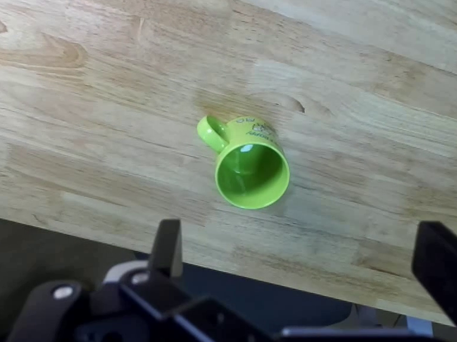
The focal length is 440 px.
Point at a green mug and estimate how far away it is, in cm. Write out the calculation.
Position in the image: (252, 173)
Endpoints: (232, 120), (263, 206)
Apparent span = √((263 − 232)² + (206 − 120)²) = 91 px
True span ≈ 11.5 cm
Depth = focal length × true span / apparent span = 440 × 11.5 / 91 = 55.6 cm
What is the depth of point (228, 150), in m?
0.48
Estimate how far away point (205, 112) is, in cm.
55.9
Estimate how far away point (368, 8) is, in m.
0.51
